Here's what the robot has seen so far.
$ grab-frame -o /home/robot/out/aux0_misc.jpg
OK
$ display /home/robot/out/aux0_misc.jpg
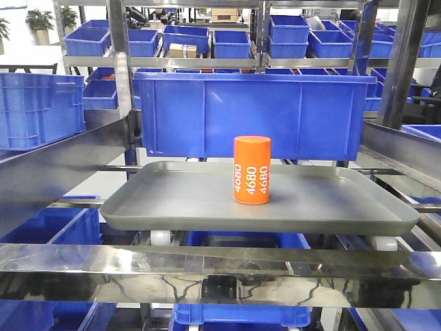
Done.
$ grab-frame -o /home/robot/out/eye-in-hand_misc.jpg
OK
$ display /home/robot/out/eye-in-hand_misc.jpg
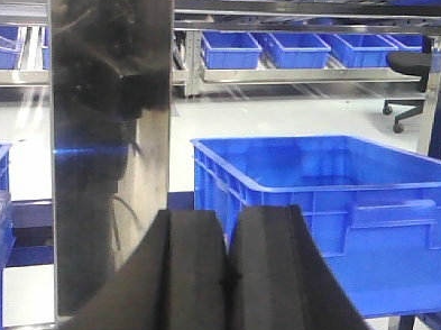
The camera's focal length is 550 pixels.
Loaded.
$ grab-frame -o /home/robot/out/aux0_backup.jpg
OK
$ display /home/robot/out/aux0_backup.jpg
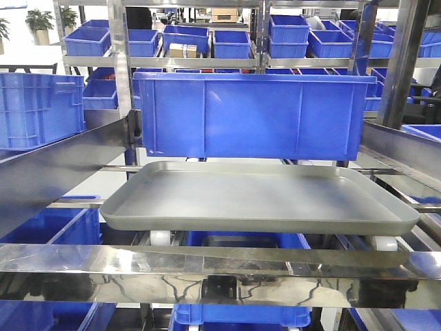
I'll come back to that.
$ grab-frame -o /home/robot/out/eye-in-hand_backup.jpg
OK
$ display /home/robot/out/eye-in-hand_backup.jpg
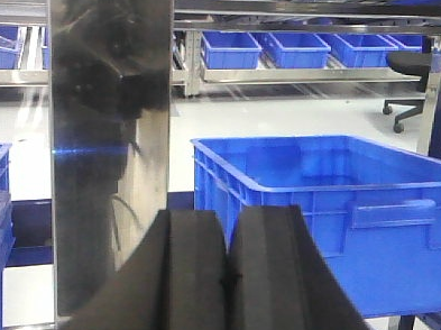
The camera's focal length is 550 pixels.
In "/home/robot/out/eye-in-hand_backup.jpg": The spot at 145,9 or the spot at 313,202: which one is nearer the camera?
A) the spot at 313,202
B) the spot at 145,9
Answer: B
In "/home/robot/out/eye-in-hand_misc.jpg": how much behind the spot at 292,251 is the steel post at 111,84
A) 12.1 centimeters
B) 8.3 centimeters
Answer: B
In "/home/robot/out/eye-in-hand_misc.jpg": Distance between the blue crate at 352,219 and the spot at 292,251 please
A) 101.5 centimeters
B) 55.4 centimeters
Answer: B
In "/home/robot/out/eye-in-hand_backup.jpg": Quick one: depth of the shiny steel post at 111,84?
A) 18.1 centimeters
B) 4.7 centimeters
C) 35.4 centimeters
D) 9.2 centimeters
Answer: A
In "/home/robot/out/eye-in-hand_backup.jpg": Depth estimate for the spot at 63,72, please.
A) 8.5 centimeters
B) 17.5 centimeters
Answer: B
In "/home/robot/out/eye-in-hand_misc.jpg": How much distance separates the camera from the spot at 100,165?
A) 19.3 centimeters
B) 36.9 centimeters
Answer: A
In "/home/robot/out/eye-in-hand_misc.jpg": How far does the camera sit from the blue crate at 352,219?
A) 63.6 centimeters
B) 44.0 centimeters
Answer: A
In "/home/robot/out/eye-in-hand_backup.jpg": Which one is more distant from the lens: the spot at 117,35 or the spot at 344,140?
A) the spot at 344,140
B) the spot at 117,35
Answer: A
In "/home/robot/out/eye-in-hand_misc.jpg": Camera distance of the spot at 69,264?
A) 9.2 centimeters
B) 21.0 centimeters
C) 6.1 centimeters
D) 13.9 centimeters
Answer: B
